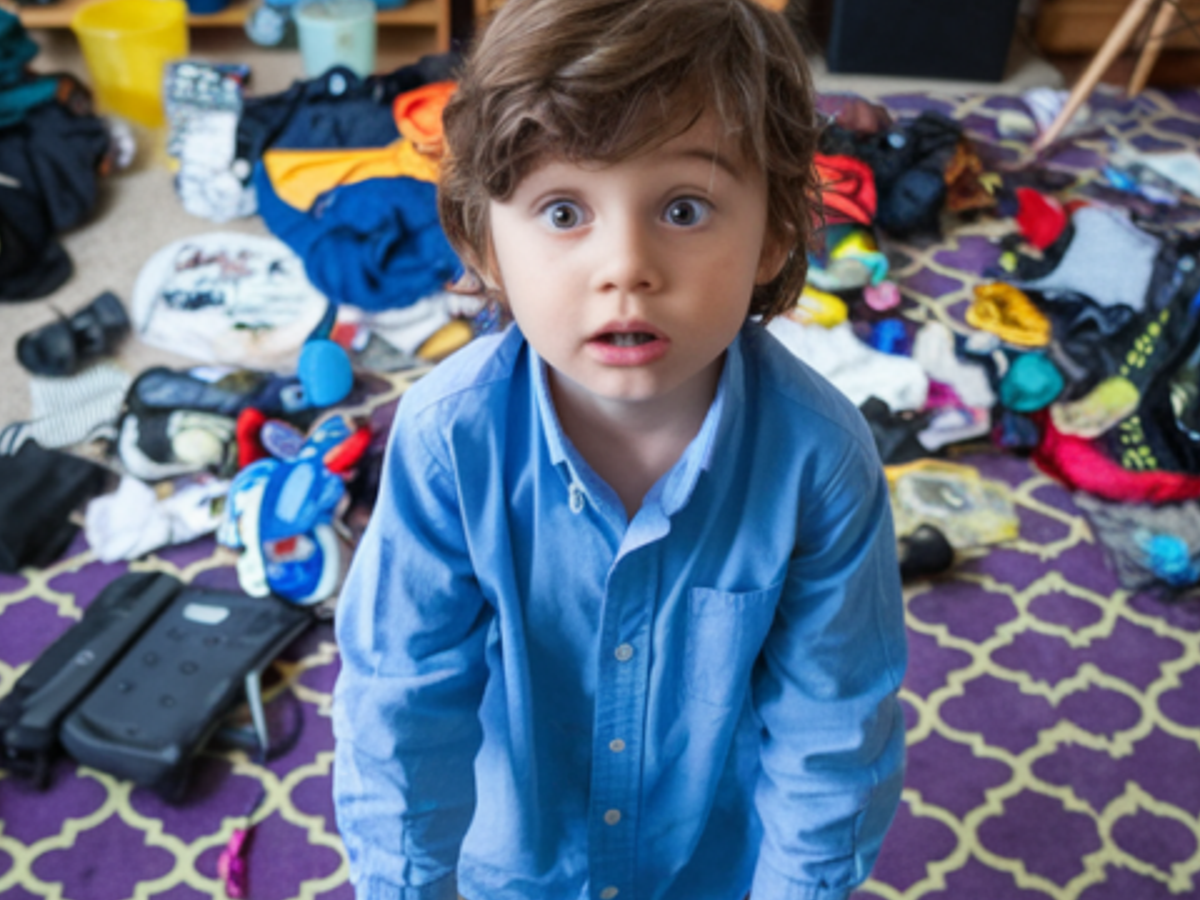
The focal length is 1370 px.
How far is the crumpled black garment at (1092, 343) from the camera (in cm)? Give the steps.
Opposite edges: (1044, 312), (1138, 312)
Physical span ≈ 16.2 cm
Span in the image = 1138 - 1044 = 94 px
Depth = focal length × physical span / span in the image = 1370 × 16.2 / 94 = 236.1 cm
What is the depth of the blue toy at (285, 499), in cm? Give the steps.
Opposite edges: (334, 415), (299, 604)
Physical span ≈ 26.4 cm
Span in the image = √((334 - 299)² + (604 - 415)²) = 192 px
Depth = focal length × physical span / span in the image = 1370 × 26.4 / 192 = 188.4 cm
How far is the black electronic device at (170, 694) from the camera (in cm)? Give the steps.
Opposite edges: (244, 593), (109, 773)
Physical span ≈ 27.9 cm
Span in the image = √((244 - 109)² + (773 - 593)²) = 225 px
Depth = focal length × physical span / span in the image = 1370 × 27.9 / 225 = 169.9 cm
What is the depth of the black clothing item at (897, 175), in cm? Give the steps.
Opposite edges: (819, 140), (960, 140)
Physical span ≈ 27.8 cm
Span in the image = 960 - 819 = 141 px
Depth = focal length × physical span / span in the image = 1370 × 27.8 / 141 = 270.1 cm
